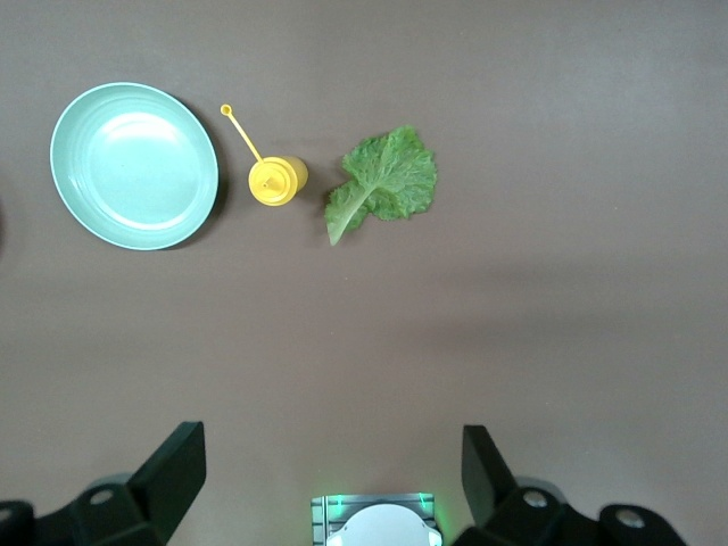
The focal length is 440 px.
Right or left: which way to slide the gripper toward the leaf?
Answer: Right.
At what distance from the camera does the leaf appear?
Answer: 55.2 cm.
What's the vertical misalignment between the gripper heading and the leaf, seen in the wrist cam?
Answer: Up by 14.5 cm.
